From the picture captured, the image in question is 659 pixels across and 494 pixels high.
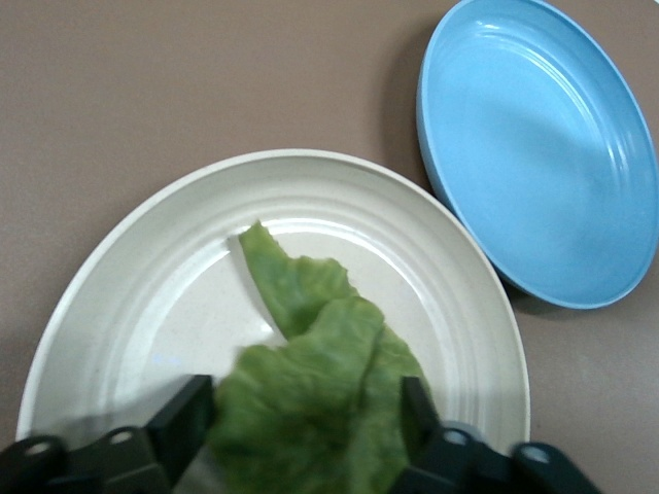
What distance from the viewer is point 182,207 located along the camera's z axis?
144mm

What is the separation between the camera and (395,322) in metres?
0.19

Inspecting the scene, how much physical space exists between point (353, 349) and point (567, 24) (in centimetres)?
26.4

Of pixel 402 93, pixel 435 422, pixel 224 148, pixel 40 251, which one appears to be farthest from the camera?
pixel 402 93

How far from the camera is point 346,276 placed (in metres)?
0.17

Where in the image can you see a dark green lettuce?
(320, 355)

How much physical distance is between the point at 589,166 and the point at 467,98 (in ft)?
0.35

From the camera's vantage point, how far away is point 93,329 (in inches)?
5.08

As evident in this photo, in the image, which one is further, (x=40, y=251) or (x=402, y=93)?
(x=402, y=93)

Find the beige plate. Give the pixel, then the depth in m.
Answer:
[155, 279], 0.145 m

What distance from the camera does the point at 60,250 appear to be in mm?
144

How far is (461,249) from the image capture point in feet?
0.62

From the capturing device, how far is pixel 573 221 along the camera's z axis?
258mm

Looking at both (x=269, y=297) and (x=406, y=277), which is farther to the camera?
(x=406, y=277)

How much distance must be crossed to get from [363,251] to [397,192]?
0.103ft

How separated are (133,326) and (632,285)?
263 millimetres

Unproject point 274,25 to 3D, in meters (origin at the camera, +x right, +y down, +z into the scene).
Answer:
(-0.030, -0.114, 0.200)

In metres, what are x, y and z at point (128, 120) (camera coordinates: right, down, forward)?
(-0.084, -0.054, 0.163)

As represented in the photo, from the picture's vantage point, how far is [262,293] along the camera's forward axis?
0.530 ft
